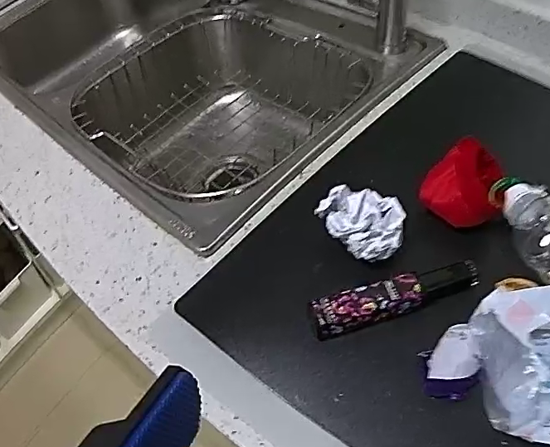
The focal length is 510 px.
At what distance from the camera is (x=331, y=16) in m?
0.65

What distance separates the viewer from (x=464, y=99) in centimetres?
50.3

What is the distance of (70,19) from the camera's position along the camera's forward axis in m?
0.90

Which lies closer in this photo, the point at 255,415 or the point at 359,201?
the point at 255,415

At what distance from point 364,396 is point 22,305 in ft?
3.98

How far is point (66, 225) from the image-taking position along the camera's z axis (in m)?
0.45

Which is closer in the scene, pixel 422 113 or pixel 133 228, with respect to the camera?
pixel 133 228

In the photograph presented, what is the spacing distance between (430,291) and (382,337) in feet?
0.16

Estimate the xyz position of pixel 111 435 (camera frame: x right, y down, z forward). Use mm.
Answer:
(-33, 39, 89)

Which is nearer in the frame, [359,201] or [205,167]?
[359,201]

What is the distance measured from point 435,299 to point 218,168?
423mm

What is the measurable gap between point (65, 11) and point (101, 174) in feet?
1.94

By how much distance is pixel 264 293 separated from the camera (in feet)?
1.24

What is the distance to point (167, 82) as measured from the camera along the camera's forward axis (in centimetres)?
71.0

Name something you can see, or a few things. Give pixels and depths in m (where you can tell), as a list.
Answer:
- sink (94, 22): 0.937 m
- wire basket (218, 109)

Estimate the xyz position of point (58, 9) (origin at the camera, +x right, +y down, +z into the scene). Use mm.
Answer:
(-445, -402, 873)

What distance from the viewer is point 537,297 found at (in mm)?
283

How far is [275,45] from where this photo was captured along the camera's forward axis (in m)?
0.66
